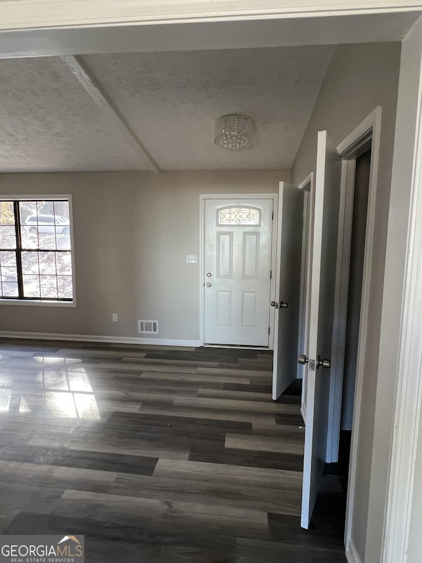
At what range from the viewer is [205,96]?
2363 millimetres

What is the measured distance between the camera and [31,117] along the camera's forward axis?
273cm

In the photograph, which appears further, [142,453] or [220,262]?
[220,262]

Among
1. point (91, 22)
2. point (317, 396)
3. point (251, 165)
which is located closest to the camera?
point (91, 22)

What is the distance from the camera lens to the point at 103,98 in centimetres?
237

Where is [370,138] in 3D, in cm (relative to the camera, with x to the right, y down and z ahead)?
(75, -67, 138)

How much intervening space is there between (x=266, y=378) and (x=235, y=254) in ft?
5.29

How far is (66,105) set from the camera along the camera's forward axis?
2555mm

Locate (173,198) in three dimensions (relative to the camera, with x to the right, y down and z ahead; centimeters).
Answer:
(-50, -111, 398)

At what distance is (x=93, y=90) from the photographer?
2.29 metres

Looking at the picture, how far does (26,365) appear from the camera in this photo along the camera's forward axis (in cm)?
347

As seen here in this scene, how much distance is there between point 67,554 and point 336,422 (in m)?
1.69

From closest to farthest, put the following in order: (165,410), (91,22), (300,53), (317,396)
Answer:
(91,22) → (317,396) → (300,53) → (165,410)

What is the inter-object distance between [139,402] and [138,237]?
87.9 inches

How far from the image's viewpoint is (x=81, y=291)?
169 inches

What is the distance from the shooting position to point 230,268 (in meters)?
3.97

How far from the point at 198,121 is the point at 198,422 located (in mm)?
2659

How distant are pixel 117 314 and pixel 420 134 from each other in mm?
4071

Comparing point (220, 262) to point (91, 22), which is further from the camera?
point (220, 262)

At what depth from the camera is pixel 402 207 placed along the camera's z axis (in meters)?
0.83

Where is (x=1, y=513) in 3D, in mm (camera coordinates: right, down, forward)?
(-1130, 1253, 1599)

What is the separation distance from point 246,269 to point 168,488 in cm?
269

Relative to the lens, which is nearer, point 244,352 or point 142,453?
point 142,453
